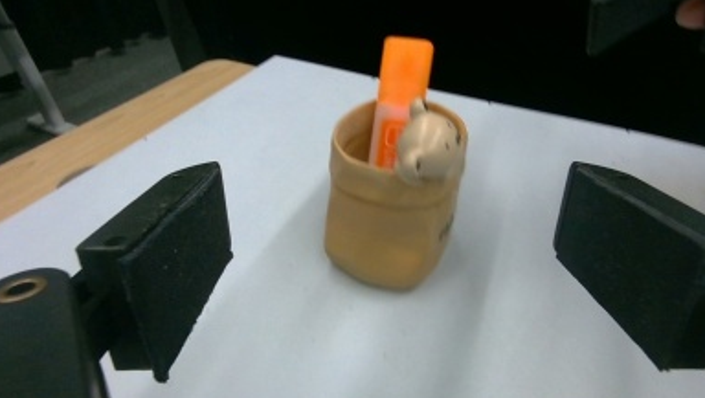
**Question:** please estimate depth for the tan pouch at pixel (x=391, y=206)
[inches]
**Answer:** 7.4 inches

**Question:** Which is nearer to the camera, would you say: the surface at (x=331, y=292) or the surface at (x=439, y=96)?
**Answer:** The surface at (x=331, y=292)

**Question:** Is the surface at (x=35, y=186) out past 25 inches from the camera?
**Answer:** Nope

